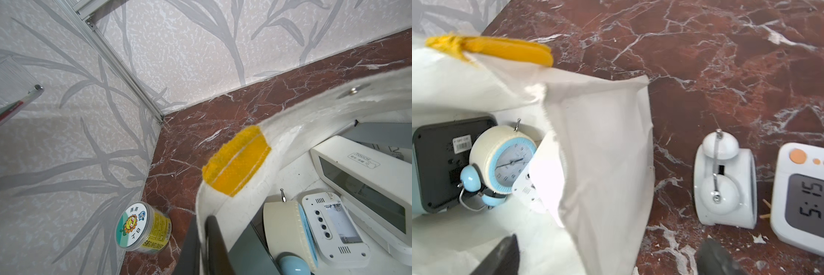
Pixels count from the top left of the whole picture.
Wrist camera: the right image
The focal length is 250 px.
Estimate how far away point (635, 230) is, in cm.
22.0
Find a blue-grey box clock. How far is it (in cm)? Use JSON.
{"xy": [431, 166], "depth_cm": 29.7}
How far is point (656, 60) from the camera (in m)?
0.454
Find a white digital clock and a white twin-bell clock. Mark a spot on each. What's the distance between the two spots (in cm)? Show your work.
White digital clock: at (816, 201), depth ≈ 25.0 cm
White twin-bell clock: at (726, 190), depth ≈ 22.4 cm
Difference in the image plane ≈ 10.5 cm
Depth difference = 25.0 - 22.4 = 2.6 cm
Straight-line distance = √(difference in the image plane² + depth difference²) = √(10.5² + 2.6²) = 10.8 cm
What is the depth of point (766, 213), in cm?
28.8
